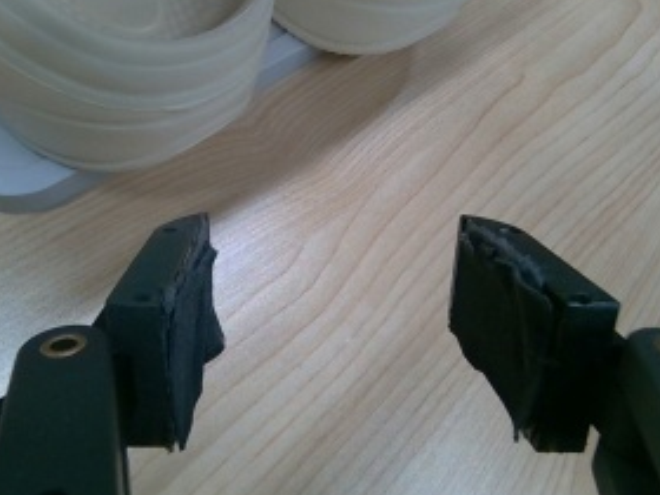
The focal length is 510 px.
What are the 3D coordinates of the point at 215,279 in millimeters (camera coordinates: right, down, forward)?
(-38, 10, 166)

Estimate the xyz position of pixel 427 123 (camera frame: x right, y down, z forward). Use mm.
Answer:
(42, -54, 227)

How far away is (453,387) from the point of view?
183mm

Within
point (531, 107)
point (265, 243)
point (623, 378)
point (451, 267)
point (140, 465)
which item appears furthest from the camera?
point (531, 107)

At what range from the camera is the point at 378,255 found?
192 millimetres

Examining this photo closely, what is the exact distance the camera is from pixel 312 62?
0.712ft

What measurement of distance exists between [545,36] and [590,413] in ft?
0.839

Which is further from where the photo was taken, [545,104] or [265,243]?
[545,104]

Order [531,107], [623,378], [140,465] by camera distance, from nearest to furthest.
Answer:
[623,378]
[140,465]
[531,107]

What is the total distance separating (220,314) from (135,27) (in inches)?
3.52

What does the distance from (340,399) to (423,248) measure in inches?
2.66

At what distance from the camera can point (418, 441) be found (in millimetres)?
170

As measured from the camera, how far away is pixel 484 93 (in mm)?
247

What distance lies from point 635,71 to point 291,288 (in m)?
0.245

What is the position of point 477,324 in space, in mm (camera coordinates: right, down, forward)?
(27, 14, 96)

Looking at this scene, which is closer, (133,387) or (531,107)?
(133,387)

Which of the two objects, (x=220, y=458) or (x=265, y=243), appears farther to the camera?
(x=265, y=243)

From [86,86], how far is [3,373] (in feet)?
0.269

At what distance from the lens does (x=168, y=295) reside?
0.243ft

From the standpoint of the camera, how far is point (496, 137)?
0.782 ft

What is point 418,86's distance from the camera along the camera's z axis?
0.234m

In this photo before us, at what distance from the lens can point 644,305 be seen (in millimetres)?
231

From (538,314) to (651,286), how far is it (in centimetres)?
19.4
